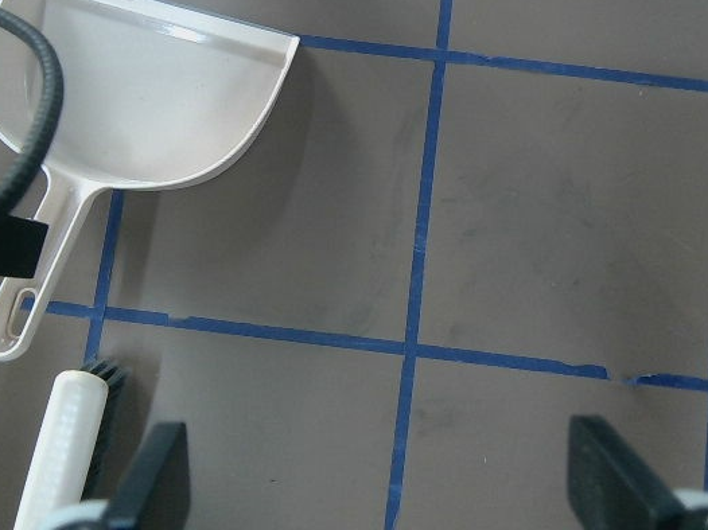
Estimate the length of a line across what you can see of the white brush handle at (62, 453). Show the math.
Actual size: about 3.8 cm
Endpoints: (35, 446), (90, 461)
Size in the image = sqrt((90 - 35)^2 + (461 - 446)^2) = 57 px
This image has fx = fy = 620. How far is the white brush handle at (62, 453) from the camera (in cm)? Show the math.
Distance = focal length * actual size / size in the image = 620 * 3.8 / 57 = 41.3 cm
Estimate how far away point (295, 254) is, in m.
0.490
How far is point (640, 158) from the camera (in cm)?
49.8
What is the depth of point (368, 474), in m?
0.470
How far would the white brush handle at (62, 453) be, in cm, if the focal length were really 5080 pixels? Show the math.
Distance = focal length * actual size / size in the image = 5080 * 3.8 / 57 = 338.7 cm
